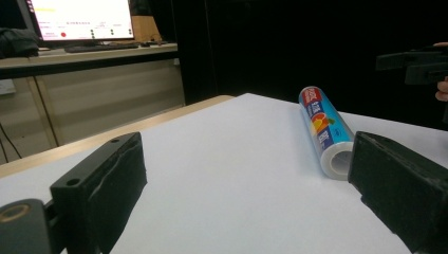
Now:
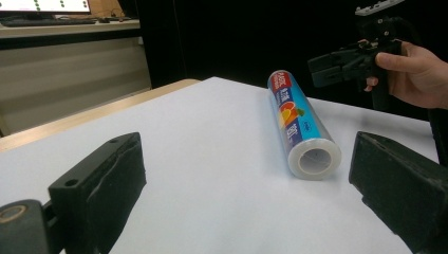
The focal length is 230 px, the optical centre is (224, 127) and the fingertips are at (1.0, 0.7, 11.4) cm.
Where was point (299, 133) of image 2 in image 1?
[330, 138]
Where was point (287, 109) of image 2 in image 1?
[319, 119]
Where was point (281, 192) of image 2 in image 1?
[313, 191]
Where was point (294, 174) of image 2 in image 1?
[326, 174]
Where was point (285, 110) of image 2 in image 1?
[317, 120]
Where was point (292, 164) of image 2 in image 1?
[324, 165]
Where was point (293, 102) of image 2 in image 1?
[324, 113]
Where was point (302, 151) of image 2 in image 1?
[333, 153]
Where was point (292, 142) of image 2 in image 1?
[324, 146]
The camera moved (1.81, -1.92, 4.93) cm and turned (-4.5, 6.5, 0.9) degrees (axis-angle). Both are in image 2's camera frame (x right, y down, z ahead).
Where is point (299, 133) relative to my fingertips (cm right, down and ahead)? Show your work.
Same point in image 1: (330, 138)
Lens distortion: small
Corrected for the turn = (330, 138) rotated by (4.5, -6.5, -0.9) degrees = (300, 118)
Shift in y = 118 − 133 = -15 px
Pixels from centre = 118 − 127 = -9 px
Depth = (focal length × move down − pixels from centre × move ahead) ÷ shift = (230 × (-1.92) − (-9) × 4.93) ÷ (-15) = (-441.6 − (-44.37)) ÷ (-15) = -397.23 ÷ (-15) = 26.5 cm
Right of the camera = (x − centre x) × depth ÷ focal length = (299 − 224) × 26.5 ÷ 230 = 8.6 cm
Down from the camera = (y − centre y) × depth ÷ focal length = (133 − 127) × 26.5 ÷ 230 = 0.7 cm
From the fingertips = (right, down, depth) − fingertips = (8.6, 0.7, 26.5) − (1.0, 0.7, 11.4) = (7.6, 0.0, 15.1) cm
Between the fingers? no
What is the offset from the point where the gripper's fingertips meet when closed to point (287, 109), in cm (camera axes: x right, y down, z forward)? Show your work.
Same point in image 1: (319, 119)
Lens distortion: small
Corrected for the turn = (319, 119) rotated by (4.5, -6.5, -0.9) degrees = (290, 100)
Shift in y = 100 − 109 = -9 px, too small to triangulate
Estimated depth ≈ 33.6 cm
Right of the camera = (x − centre x) × depth ÷ focal length = (287 − 224) × 33.6 ÷ 230 = 9.2 cm
Down from the camera = (y − centre y) × depth ÷ focal length = (109 − 127) × 33.6 ÷ 230 = -2.6 cm
From the fingertips = (right, down, depth) − fingertips = (9.2, -2.6, 33.6) − (1.0, 0.7, 11.4) = (8.2, -3.3, 22.2) cm
Between the fingers? no
